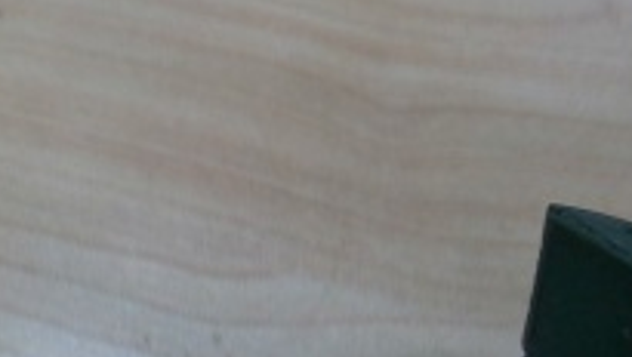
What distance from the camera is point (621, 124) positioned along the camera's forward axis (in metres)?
0.163

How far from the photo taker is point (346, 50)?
0.170m

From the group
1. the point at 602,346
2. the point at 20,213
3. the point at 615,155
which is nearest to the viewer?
the point at 602,346

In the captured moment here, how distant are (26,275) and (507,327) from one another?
0.094m

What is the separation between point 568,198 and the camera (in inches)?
5.93

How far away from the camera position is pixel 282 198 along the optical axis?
0.472ft

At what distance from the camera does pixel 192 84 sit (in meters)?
0.160

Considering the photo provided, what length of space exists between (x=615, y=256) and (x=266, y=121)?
0.086 metres

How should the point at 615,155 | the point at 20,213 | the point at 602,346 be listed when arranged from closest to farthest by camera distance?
the point at 602,346 → the point at 20,213 → the point at 615,155

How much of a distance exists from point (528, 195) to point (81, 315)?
0.311 ft

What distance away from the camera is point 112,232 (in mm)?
135

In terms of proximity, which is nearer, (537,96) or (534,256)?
(534,256)

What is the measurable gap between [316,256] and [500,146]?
50 mm

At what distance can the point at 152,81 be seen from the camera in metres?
0.159

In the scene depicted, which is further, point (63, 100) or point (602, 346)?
point (63, 100)

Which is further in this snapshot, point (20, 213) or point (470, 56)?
point (470, 56)

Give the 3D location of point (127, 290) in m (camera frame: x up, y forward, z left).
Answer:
(-0.022, 0.128, 0.037)

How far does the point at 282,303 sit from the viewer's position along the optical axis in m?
0.130

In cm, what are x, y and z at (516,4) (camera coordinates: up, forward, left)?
(4.4, 18.4, -4.9)

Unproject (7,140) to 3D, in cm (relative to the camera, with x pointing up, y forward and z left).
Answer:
(0.9, 14.6, 7.2)

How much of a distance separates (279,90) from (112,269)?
59mm

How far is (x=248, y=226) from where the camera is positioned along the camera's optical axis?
0.456ft

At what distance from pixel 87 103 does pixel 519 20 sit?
109 millimetres
